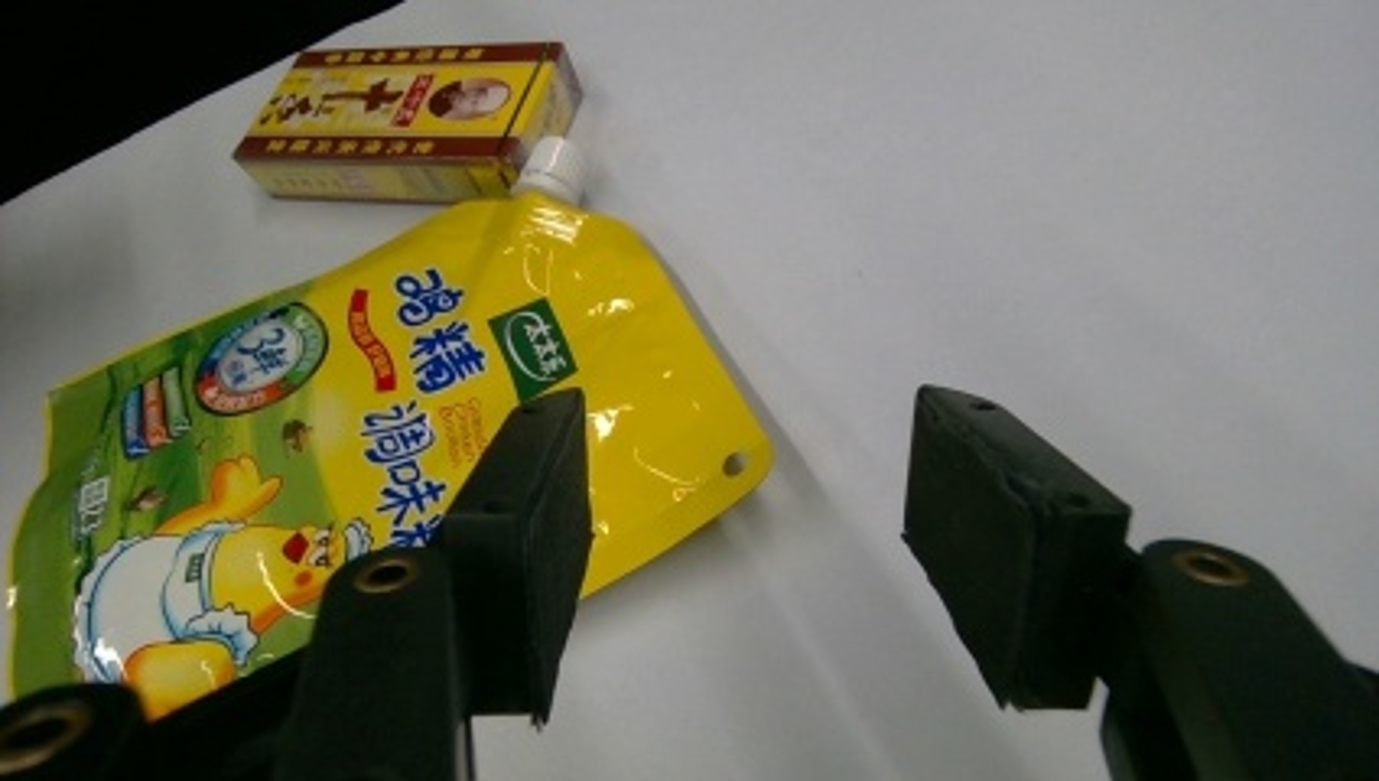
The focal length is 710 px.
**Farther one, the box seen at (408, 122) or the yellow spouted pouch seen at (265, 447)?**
box

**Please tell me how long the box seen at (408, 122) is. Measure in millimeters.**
124

